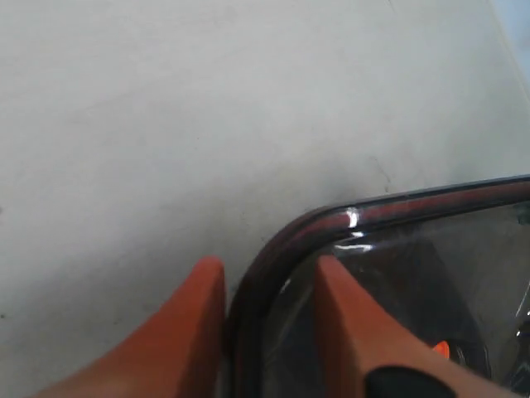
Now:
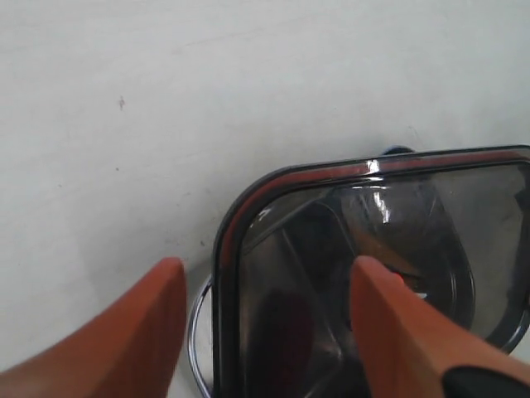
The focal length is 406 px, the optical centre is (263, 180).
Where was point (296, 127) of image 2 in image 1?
[254, 187]
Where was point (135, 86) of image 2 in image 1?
[22, 181]
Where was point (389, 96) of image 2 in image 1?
[346, 129]
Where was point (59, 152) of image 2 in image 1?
out of view
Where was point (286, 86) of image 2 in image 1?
[233, 139]
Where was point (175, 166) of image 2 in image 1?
[98, 284]
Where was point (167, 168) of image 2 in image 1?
[87, 291]
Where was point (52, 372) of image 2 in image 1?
on the gripper
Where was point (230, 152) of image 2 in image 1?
[176, 243]
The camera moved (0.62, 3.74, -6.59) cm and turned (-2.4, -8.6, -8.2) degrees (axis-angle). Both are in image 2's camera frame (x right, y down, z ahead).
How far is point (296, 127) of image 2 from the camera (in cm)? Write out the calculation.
In image 1: (254, 187)
Lens distortion: small
Without the rotation = (254, 187) rotated by (2.4, 8.6, 8.2) degrees = (315, 173)
Shift in y = 173 - 127 = 46 px
Pixels from centre = 173 - 180 = -7 px
Depth = (focal length * move down - pixels from centre * move ahead) / shift = (406 * 3.74 - (-7) * (-6.59)) / 46 = (1518.44 - 46.13) / 46 = 1472.31 / 46 = 32.0 cm
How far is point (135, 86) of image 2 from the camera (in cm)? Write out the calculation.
In image 1: (22, 181)
Lens distortion: small
Without the rotation = (22, 181) rotated by (2.4, 8.6, 8.2) degrees = (101, 137)
Shift in y = 137 - 86 = 51 px
Pixels from centre = 137 - 180 = -43 px
Depth = (focal length * move down - pixels from centre * move ahead) / shift = (406 * 3.74 - (-43) * (-6.59)) / 51 = (1518.44 - 283.37) / 51 = 1235.07 / 51 = 24.2 cm
